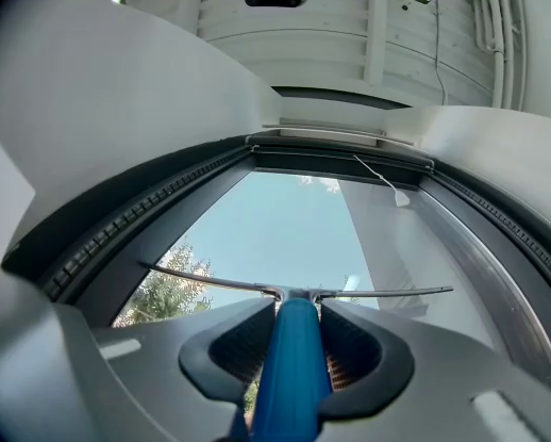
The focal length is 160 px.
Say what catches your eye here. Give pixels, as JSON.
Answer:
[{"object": "blue handle", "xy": [287, 370]}]

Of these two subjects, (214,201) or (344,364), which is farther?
(214,201)

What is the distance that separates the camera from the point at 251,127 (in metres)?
0.59

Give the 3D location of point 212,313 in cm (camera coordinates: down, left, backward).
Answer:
(4.7, 3.4, -7.5)

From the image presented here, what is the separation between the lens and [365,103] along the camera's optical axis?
96.0 centimetres

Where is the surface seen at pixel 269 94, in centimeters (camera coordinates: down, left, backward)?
(-65.9, 5.0, -71.7)

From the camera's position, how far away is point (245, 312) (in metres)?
0.08

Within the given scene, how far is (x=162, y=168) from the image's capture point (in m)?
0.23

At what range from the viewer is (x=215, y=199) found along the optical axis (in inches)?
13.78

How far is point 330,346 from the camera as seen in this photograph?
0.08 metres

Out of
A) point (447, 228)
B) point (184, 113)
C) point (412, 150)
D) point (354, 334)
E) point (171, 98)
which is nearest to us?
point (354, 334)

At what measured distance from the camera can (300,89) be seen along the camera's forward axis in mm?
1030

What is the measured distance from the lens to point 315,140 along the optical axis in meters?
0.49

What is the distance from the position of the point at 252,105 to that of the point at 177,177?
1.621 feet

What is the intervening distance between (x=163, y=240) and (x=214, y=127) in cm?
30.4

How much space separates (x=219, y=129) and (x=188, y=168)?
0.18 m

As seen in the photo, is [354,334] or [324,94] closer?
[354,334]

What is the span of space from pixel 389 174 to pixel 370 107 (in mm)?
834
